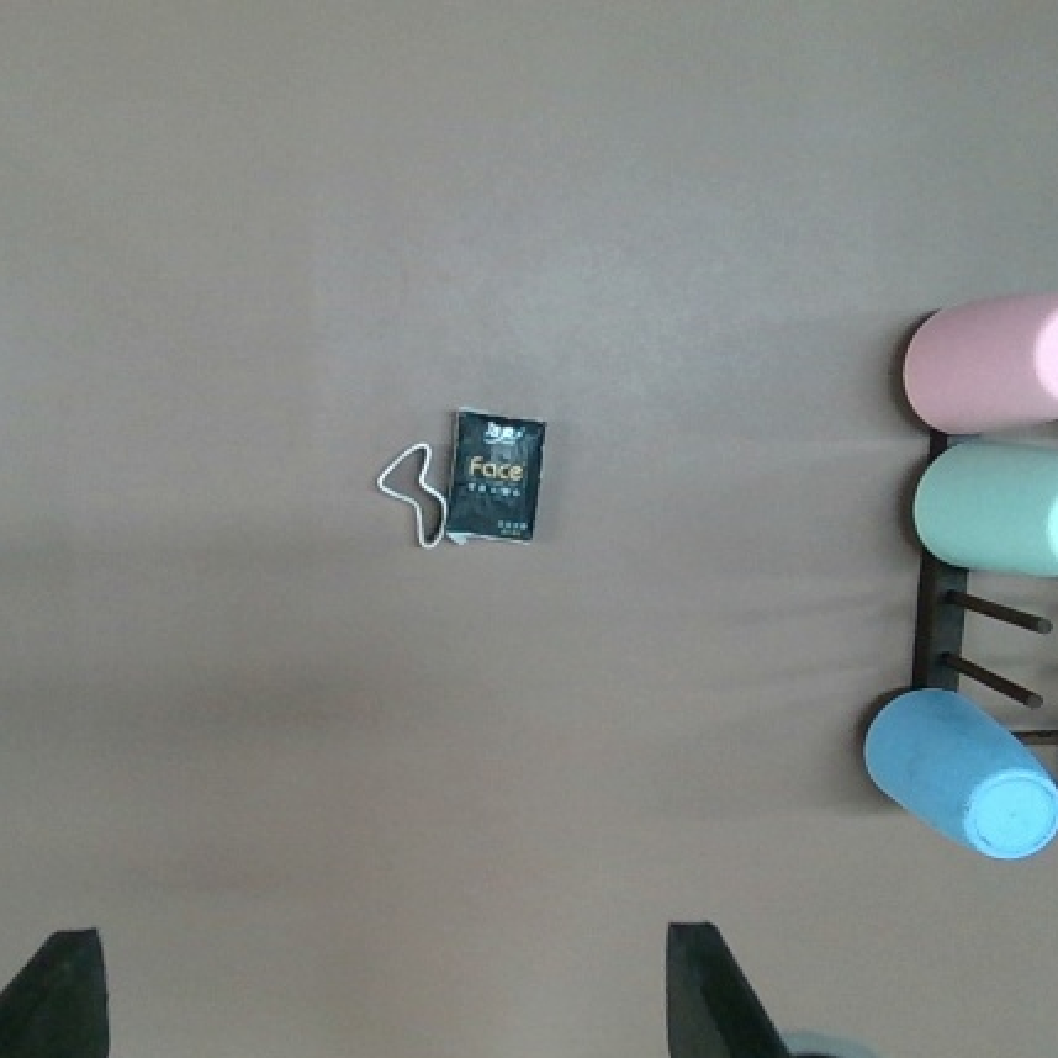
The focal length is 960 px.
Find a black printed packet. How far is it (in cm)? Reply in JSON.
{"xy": [496, 474], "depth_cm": 56.8}
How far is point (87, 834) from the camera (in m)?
0.636
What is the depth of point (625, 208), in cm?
56.4
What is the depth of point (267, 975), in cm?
65.4
